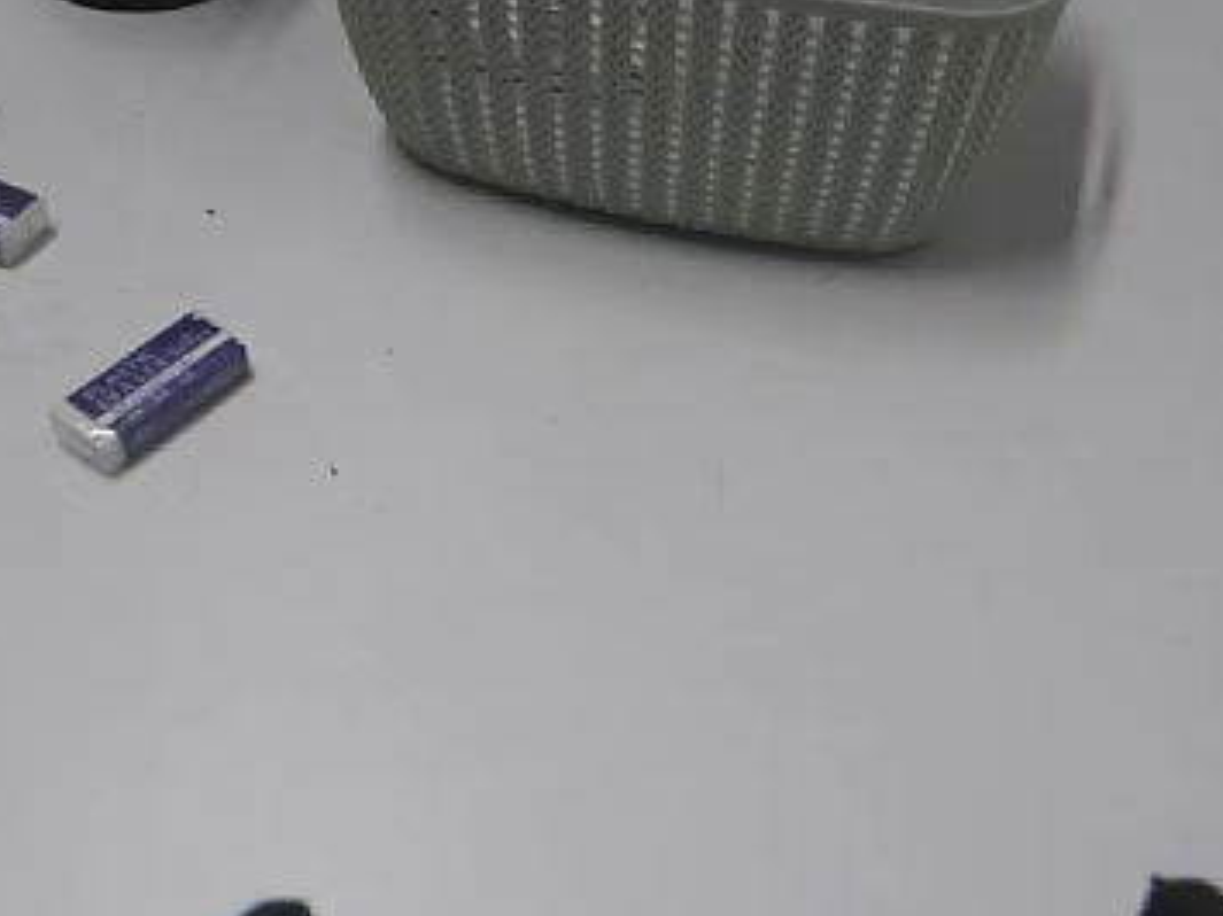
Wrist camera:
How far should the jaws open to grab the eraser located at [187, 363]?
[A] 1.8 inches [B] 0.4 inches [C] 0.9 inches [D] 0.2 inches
[C] 0.9 inches

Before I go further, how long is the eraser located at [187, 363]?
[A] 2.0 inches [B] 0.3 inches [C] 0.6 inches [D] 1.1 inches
[A] 2.0 inches

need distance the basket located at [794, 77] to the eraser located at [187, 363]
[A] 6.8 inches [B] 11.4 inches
[A] 6.8 inches

